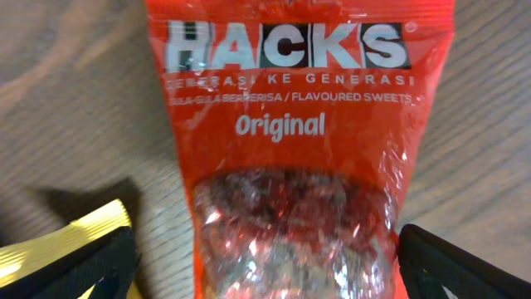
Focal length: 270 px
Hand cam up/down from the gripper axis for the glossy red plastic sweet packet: up
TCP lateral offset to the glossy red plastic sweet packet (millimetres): right: 12
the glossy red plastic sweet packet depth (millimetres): 89
